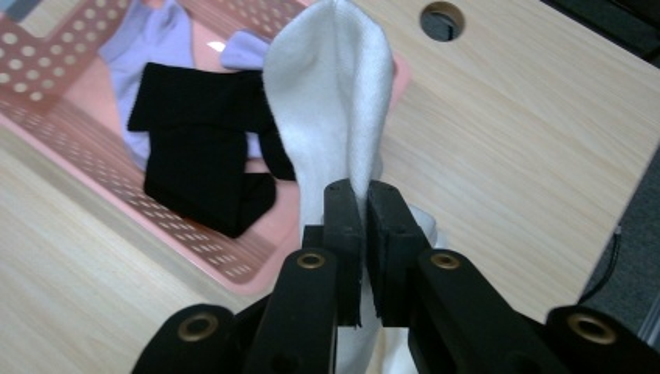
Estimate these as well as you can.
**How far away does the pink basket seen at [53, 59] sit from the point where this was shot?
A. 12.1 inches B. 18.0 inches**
A

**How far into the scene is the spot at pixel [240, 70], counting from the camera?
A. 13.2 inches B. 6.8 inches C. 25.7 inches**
A

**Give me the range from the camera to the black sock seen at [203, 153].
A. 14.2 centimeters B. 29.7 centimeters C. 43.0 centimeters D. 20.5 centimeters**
B

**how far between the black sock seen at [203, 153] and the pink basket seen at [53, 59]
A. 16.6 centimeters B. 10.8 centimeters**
A

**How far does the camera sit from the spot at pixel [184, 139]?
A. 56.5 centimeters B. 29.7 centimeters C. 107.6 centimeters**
B

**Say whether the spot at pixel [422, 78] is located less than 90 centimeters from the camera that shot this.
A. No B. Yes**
B

